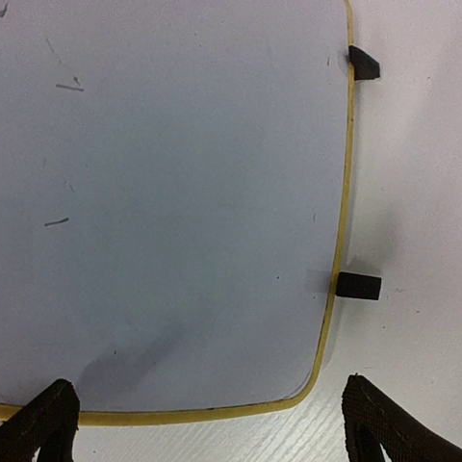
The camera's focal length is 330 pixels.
[INFO] end effector tip to the whiteboard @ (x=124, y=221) distance: 6 cm
